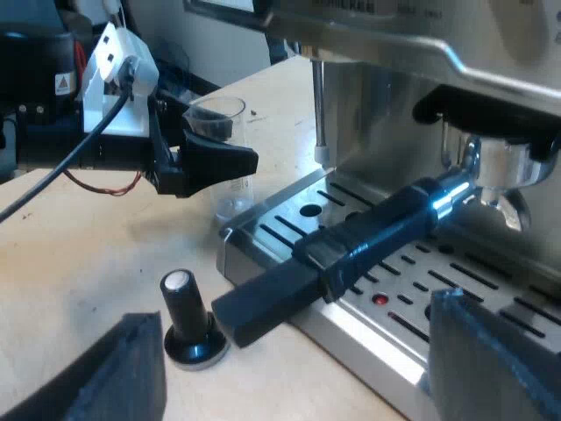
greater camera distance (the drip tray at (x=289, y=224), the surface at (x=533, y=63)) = drip tray at (x=289, y=224)
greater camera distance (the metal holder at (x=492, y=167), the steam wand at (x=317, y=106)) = steam wand
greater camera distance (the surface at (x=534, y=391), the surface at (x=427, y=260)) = surface at (x=427, y=260)
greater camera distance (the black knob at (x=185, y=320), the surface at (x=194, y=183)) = surface at (x=194, y=183)
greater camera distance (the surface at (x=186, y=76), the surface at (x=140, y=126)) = surface at (x=186, y=76)
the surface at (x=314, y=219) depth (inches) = 17.2
